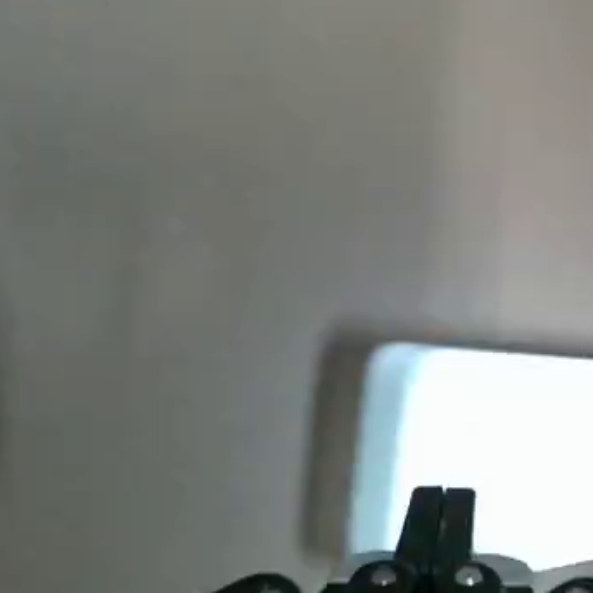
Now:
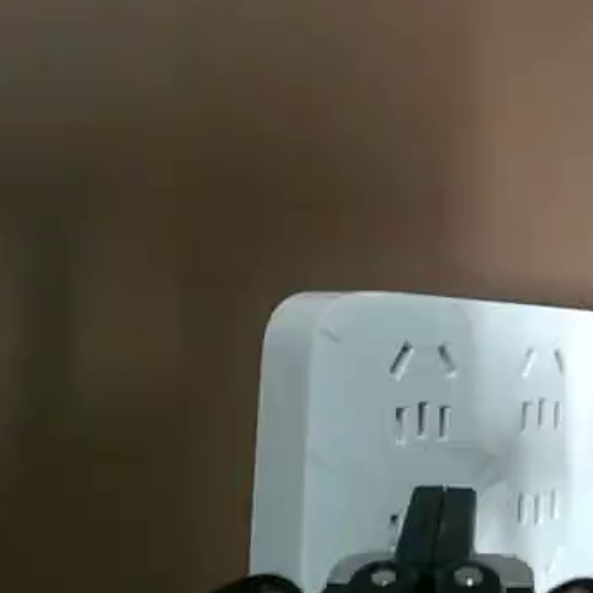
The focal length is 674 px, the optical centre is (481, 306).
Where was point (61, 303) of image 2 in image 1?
[241, 347]
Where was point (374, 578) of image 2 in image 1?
on the gripper
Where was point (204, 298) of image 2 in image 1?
[323, 343]
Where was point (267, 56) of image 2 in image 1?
[370, 179]
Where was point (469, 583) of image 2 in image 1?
on the gripper
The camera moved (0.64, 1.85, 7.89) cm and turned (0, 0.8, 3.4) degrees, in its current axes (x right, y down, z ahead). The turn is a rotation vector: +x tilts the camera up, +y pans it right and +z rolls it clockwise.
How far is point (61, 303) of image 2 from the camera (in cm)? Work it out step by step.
In image 1: (241, 347)
Lens distortion: small
Corrected for the turn = (241, 347) rotated by (0, -0.8, -3.4) degrees = (233, 362)
Disparity in x = 233 - 61 = 172 px
Pixels from centre = 233 - 481 = -248 px
Depth = (focal length * move right - pixels from centre * move ahead) / disparity = (674 * 0.64 - (-248) * 7.89) / 172 = (431.36 - (-1956.72)) / 172 = 2388.08 / 172 = 13.9 cm
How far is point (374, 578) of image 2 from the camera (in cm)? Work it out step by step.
In image 1: it moves with the camera, so can't triangulate
Depth ≈ 10.7 cm
